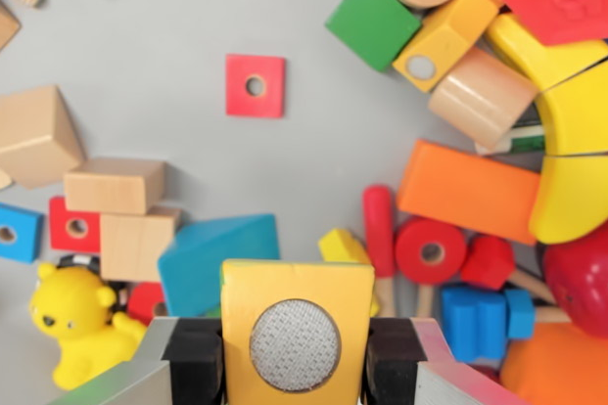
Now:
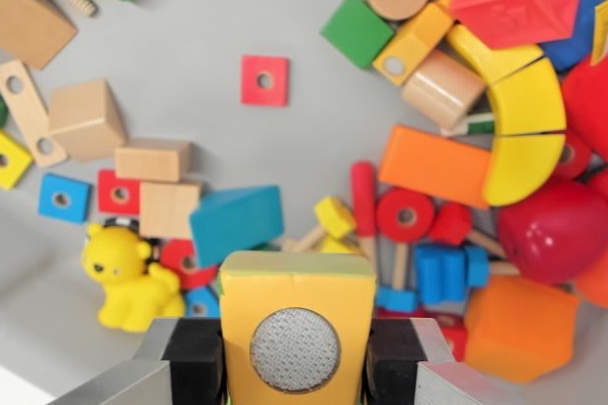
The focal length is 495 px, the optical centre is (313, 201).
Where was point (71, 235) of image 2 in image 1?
[19, 277]
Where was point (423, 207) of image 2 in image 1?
[453, 242]
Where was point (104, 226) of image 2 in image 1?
[58, 266]
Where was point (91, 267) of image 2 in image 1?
[40, 319]
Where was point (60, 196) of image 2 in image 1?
[4, 229]
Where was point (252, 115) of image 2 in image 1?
[240, 129]
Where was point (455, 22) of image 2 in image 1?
[501, 10]
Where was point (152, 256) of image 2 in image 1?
[117, 303]
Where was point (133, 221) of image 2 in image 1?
[94, 260]
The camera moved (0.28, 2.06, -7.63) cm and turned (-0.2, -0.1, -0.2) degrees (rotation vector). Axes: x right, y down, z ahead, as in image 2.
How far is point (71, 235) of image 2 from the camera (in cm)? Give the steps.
Match in image 1: (19, 277)
Lens distortion: small
Corrected for the turn = (19, 277) rotated by (0.2, 0.1, 0.2) degrees = (20, 274)
Disparity in x = 20 − 71 = -51 px
Pixels from centre = 20 − 313 = -293 px
Depth = (focal length × move right − pixels from centre × move ahead) ÷ disparity = (495 × 0.28 − (-293) × (-7.63)) ÷ (-51) = (138.6 − 2235.59) ÷ (-51) = -2096.99 ÷ (-51) = 41.1 cm
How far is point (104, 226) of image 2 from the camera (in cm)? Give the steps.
Match in image 1: (58, 266)
Lens distortion: small
Corrected for the turn = (58, 266) rotated by (0.2, 0.1, 0.2) degrees = (59, 263)
Disparity in x = 59 − 104 = -45 px
Pixels from centre = 59 − 313 = -254 px
Depth = (focal length × move right − pixels from centre × move ahead) ÷ disparity = (495 × 0.28 − (-254) × (-7.63)) ÷ (-45) = (138.6 − 1938.02) ÷ (-45) = -1799.42 ÷ (-45) = 40.0 cm
